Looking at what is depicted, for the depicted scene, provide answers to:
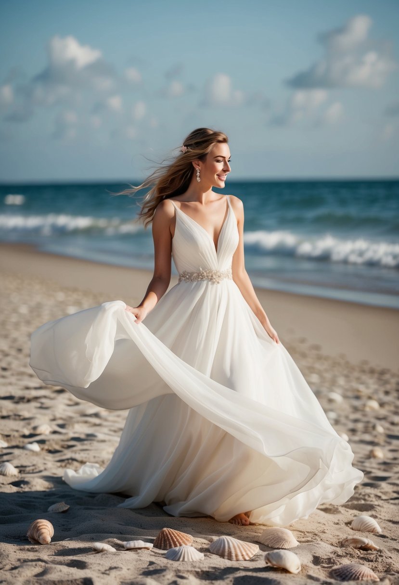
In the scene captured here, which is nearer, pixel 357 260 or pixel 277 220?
pixel 357 260

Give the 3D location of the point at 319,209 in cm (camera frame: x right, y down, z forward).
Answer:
(585, -406, 3058)

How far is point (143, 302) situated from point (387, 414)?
373 cm

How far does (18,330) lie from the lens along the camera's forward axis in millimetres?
8758

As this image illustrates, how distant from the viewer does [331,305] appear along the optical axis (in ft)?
37.6

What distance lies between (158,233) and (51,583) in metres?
2.11

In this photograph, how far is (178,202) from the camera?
3.99 m

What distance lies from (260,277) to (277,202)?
2059 cm

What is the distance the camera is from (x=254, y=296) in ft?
13.5

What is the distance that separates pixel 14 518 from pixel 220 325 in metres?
1.58

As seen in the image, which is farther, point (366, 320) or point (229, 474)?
point (366, 320)

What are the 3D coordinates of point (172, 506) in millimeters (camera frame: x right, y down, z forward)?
(-157, 1247, 3668)

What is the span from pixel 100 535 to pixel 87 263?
14.9 metres

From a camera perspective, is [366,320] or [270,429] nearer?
[270,429]

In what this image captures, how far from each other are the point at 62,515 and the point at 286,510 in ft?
4.22

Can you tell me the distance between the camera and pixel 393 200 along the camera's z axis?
34.7 m

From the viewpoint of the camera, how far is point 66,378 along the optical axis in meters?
3.48

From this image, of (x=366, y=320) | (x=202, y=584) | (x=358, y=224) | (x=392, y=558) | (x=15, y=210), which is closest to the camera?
(x=202, y=584)

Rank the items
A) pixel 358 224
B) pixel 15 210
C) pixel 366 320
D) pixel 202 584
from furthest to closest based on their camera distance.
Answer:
1. pixel 15 210
2. pixel 358 224
3. pixel 366 320
4. pixel 202 584

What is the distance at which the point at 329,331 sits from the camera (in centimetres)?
1000

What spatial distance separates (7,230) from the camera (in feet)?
105

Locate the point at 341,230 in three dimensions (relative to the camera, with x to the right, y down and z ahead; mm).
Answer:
(5567, -2435, 24594)

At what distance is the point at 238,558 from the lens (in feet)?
9.59
